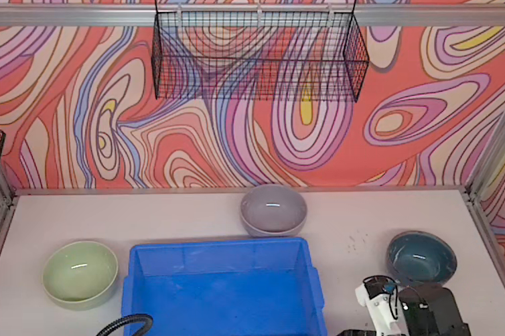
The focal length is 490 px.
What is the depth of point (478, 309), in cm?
102.4
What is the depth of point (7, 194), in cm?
124.5
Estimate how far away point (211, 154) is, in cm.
121.1
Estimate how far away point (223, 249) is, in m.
1.033
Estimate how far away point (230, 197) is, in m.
1.278
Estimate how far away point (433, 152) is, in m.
1.220
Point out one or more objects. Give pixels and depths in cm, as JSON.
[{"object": "green bowl", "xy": [77, 274], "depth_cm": 105.3}, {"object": "dark blue bowl", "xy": [411, 254], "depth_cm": 107.5}, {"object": "grey purple bowl", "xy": [275, 210], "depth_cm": 115.8}]
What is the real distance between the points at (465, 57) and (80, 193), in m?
0.950
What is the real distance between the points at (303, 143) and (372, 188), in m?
0.239
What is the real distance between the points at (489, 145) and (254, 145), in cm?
58.3
